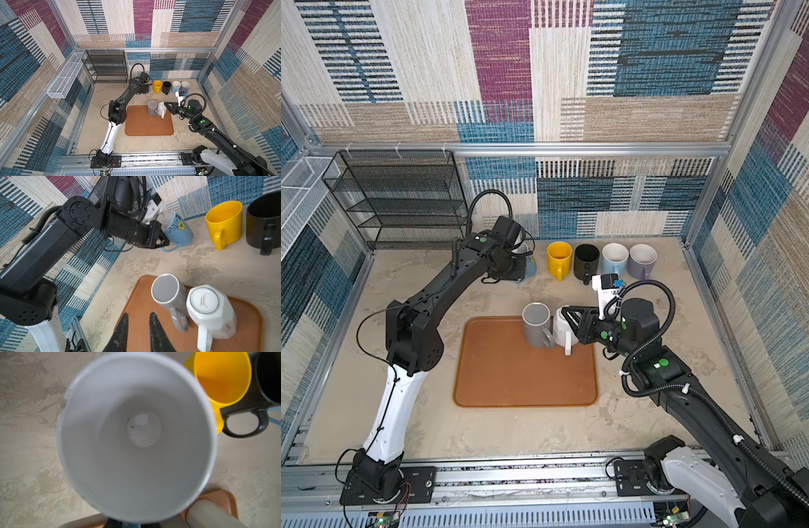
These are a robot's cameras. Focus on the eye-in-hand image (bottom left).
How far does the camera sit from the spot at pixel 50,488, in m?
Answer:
0.182 m
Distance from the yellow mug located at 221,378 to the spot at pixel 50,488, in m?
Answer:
0.337 m
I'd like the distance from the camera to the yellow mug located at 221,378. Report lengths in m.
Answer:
0.147 m
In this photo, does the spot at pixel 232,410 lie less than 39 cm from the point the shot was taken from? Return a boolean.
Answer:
True
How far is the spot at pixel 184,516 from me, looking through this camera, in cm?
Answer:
21.4 cm
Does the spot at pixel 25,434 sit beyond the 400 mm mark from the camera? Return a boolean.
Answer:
False
